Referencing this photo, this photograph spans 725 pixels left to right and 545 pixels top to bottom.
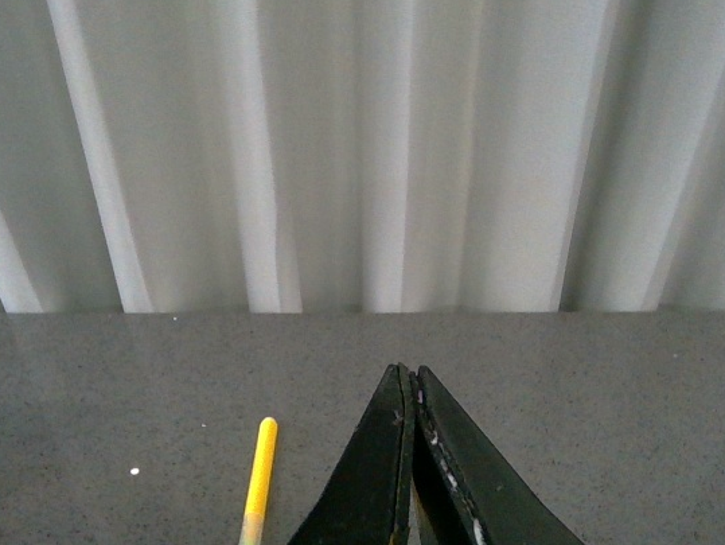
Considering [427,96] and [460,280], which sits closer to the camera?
[427,96]

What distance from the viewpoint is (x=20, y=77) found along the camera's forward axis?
54.0 centimetres

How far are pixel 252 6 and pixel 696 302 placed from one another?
2.062 feet

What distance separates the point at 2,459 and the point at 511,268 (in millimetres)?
544

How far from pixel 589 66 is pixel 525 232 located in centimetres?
18.7

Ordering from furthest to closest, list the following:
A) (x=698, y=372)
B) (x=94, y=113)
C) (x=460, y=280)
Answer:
(x=460, y=280) > (x=698, y=372) > (x=94, y=113)

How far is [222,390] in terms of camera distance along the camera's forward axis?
0.530 meters

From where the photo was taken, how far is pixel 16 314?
2.118ft

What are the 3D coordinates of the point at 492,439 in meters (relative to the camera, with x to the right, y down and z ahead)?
(0.114, 0.146, 0.474)

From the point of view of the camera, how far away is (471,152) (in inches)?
23.33

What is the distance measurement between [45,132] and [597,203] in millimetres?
628

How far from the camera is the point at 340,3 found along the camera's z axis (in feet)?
1.673

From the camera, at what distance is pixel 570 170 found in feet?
1.774

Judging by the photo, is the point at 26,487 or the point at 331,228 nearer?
the point at 26,487

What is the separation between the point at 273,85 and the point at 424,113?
149 mm

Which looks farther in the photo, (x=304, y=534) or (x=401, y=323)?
(x=401, y=323)

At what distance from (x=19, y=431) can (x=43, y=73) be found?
36.2cm

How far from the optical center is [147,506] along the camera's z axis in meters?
0.416

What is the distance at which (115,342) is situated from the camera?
598mm

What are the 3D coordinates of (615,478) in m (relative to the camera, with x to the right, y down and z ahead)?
(0.205, 0.167, 0.440)

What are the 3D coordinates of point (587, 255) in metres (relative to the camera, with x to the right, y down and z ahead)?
(0.272, -0.021, 0.652)

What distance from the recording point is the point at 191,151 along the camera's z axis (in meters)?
0.587

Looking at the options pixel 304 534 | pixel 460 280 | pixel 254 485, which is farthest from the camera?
pixel 460 280
